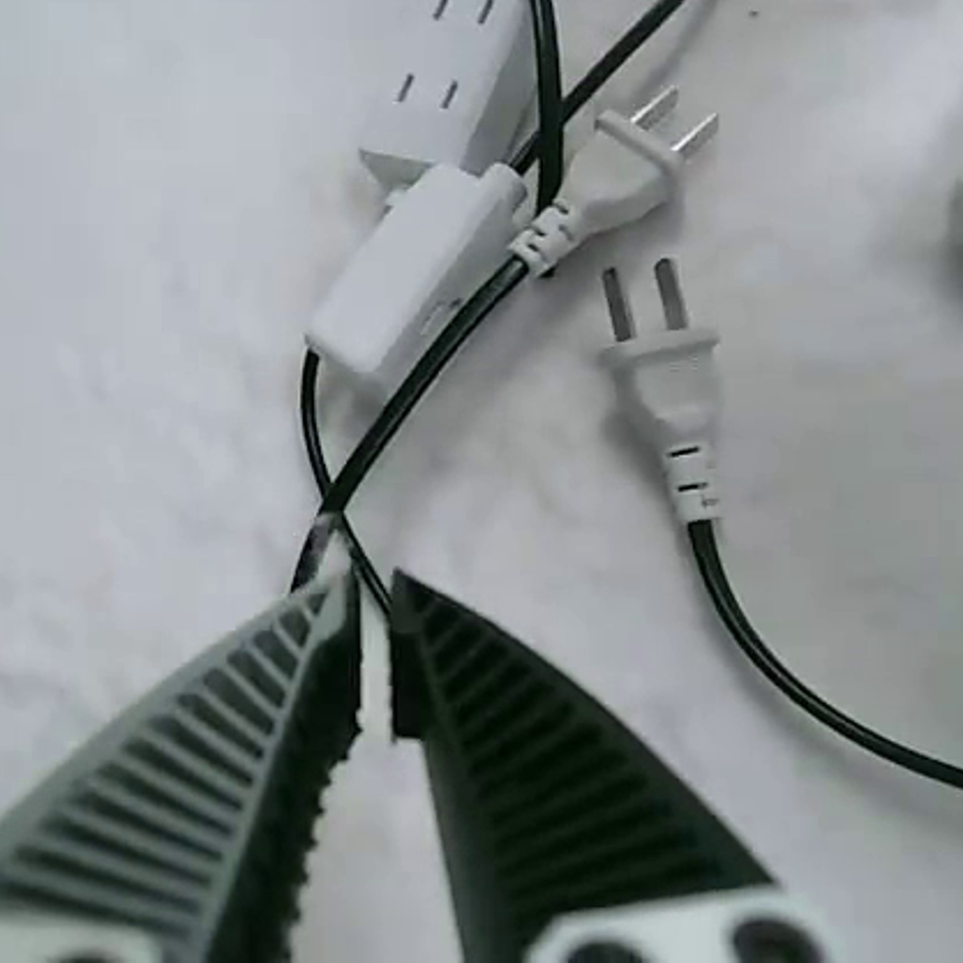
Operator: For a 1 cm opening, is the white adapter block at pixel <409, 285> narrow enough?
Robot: no
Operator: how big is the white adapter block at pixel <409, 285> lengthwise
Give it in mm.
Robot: around 51 mm
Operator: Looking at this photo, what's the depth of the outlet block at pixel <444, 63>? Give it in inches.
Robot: around 8.6 in
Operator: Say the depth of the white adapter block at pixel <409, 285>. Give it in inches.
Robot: around 7.6 in
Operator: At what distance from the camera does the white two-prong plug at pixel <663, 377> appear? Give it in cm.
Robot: around 19.8 cm
